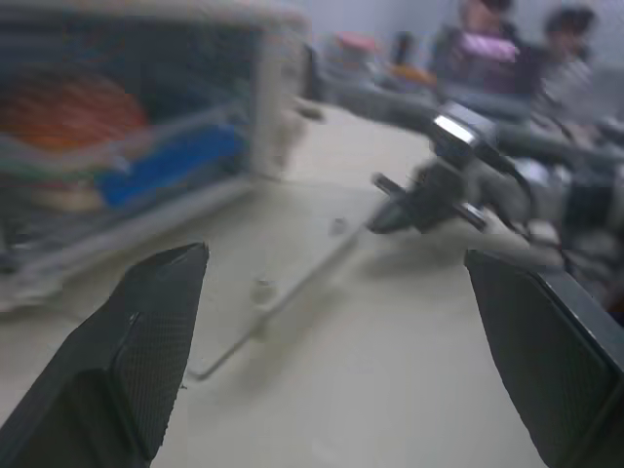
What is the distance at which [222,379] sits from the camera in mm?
217

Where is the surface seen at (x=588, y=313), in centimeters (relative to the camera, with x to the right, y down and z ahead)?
(4.7, 1.3, 6.5)

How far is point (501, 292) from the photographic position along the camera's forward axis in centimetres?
8.5

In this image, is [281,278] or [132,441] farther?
[281,278]

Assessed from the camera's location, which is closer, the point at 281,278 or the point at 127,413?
the point at 127,413

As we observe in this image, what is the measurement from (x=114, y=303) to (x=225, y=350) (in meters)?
0.18

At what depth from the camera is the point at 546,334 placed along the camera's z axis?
6.9 cm

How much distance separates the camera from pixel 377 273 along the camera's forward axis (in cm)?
32.7

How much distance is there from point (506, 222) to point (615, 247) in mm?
96

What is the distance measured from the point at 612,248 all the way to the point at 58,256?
457 millimetres

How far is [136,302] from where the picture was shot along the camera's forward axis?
0.07 m

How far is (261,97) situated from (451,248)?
0.782 ft

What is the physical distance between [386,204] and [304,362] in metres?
0.20

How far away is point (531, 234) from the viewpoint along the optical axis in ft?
1.34

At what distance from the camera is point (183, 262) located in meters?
0.08

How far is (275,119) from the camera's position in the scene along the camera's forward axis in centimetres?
39.3

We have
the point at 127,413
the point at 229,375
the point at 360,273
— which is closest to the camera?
the point at 127,413

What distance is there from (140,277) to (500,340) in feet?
0.25

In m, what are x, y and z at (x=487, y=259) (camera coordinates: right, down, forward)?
(0.042, 0.006, 0.091)

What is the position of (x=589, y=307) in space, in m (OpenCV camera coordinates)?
(0.048, 0.013, 0.066)

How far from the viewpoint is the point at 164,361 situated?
7.3 centimetres

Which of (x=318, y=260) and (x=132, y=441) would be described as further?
(x=318, y=260)

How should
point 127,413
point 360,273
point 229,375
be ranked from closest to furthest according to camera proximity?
point 127,413 < point 229,375 < point 360,273
